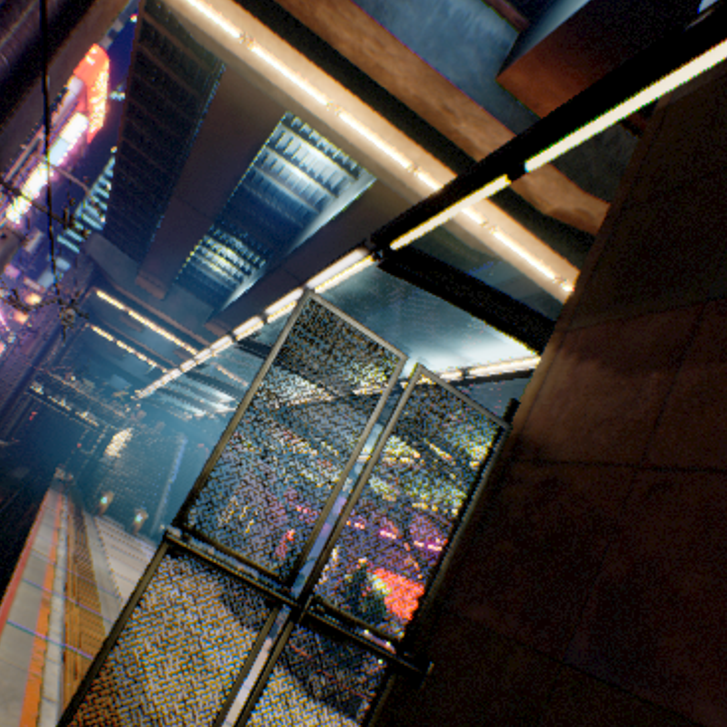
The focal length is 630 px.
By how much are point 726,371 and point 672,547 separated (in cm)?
136

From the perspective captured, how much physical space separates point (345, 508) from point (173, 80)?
21.1 metres

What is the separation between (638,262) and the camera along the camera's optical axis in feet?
21.2

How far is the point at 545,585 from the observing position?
501 centimetres

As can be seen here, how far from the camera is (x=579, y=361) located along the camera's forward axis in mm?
6308

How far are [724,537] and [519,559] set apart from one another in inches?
64.3

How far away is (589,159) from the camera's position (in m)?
15.7

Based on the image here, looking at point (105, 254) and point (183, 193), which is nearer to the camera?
point (183, 193)

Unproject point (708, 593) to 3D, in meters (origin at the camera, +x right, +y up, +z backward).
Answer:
(1.99, -1.36, -4.01)

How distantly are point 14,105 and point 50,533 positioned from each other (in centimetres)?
1220

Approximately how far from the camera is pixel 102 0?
41.2ft

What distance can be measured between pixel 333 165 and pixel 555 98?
30.8ft

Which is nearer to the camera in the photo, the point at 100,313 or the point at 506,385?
the point at 506,385

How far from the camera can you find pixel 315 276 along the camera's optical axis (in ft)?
31.2

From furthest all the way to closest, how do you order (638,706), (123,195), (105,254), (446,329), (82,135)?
1. (82,135)
2. (105,254)
3. (123,195)
4. (446,329)
5. (638,706)

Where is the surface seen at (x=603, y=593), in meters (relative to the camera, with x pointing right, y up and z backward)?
(1.61, -1.59, -4.57)

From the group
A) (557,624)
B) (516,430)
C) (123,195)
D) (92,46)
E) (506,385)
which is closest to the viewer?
(557,624)

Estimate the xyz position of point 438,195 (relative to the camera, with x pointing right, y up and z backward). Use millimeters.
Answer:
(697, 1665, -6545)

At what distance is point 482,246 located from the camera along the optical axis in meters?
19.1

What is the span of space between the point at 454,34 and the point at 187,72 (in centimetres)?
1135

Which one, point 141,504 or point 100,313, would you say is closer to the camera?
point 141,504

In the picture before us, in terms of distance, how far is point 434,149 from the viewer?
51.2ft

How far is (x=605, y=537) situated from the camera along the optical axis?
15.9 feet
